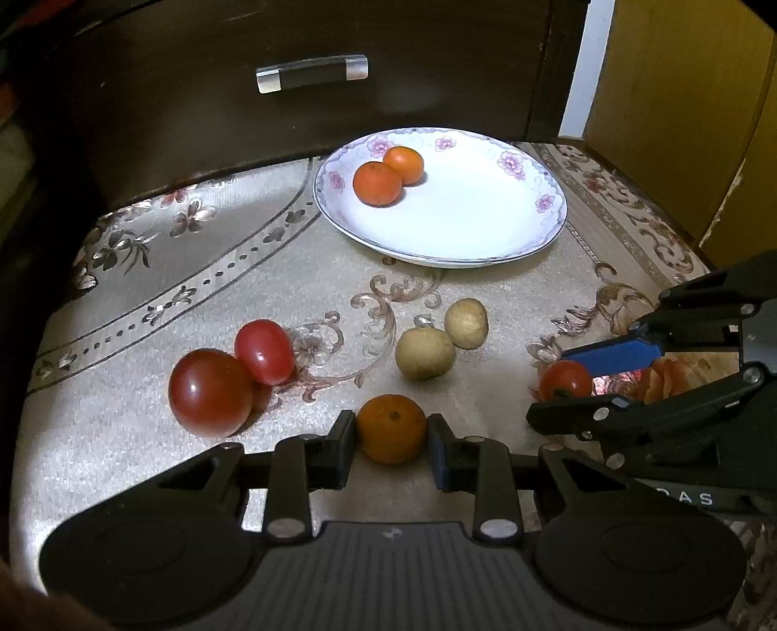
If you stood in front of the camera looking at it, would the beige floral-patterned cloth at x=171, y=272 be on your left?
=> No
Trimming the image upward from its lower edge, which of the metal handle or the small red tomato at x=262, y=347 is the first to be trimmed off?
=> The small red tomato
